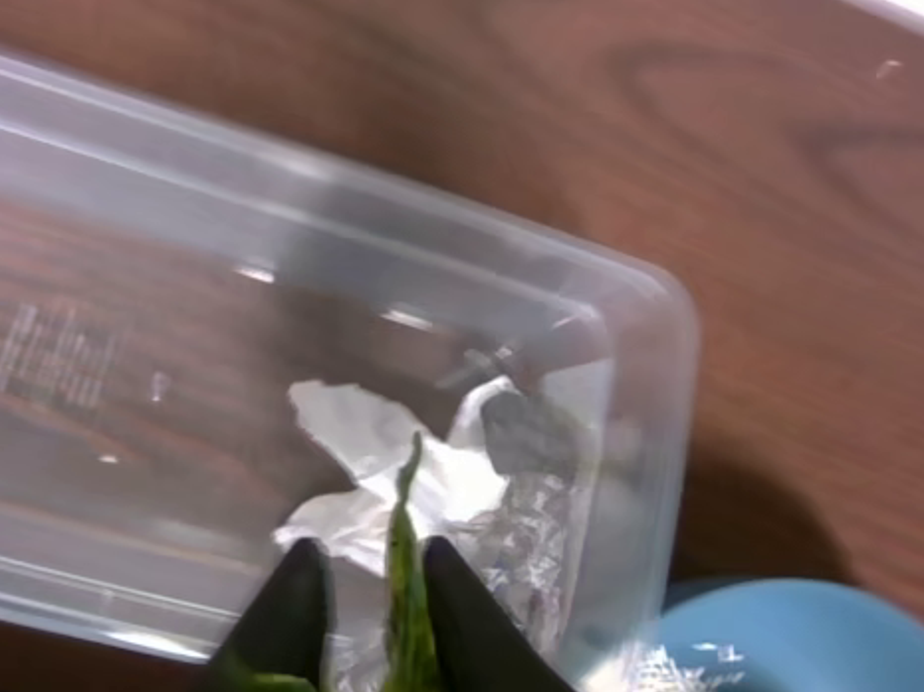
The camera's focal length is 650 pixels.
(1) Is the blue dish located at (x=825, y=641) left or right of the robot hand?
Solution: right
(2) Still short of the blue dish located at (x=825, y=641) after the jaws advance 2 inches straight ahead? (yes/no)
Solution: yes
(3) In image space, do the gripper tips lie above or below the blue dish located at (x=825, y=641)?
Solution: above
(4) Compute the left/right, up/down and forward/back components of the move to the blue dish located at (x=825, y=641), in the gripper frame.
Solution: 6.9 inches right / 5.5 inches down / 3.9 inches forward
